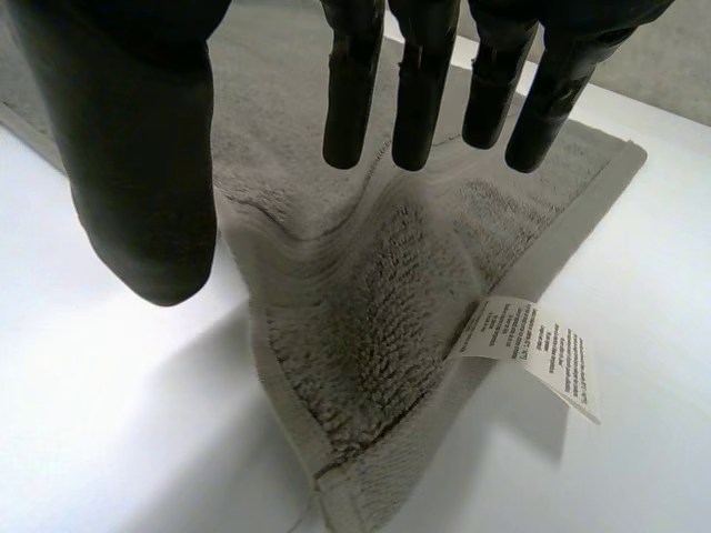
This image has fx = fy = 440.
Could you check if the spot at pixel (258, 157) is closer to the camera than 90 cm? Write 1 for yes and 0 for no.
1

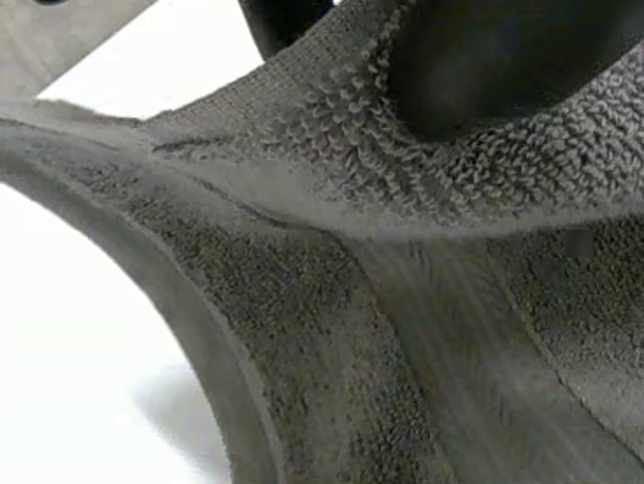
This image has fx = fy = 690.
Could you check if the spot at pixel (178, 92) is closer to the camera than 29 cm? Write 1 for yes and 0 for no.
0

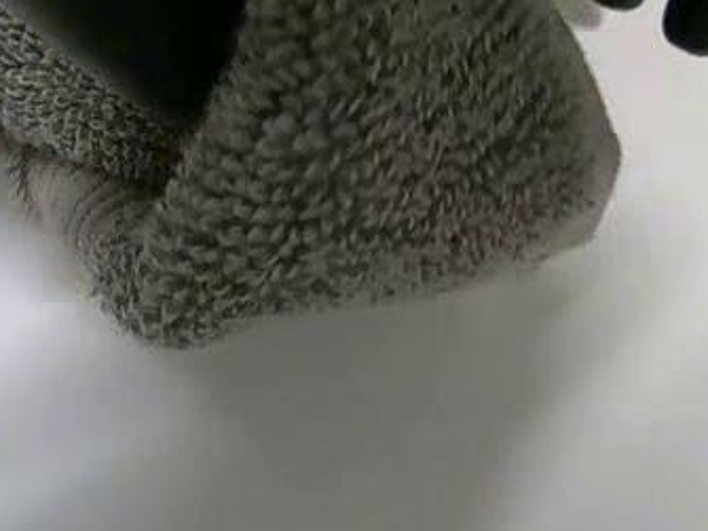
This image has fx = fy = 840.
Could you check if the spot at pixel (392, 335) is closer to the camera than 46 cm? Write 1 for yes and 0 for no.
1

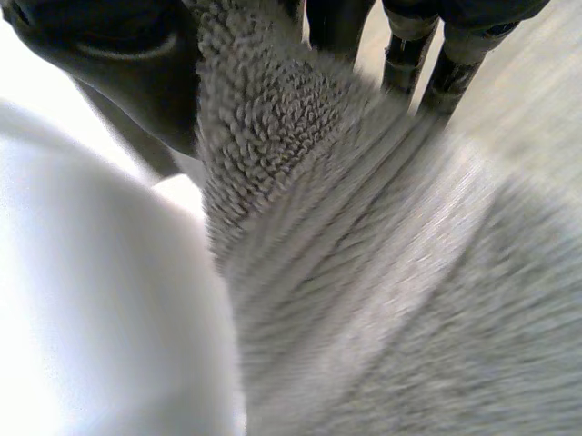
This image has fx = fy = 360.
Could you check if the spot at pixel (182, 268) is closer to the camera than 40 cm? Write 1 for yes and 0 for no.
0

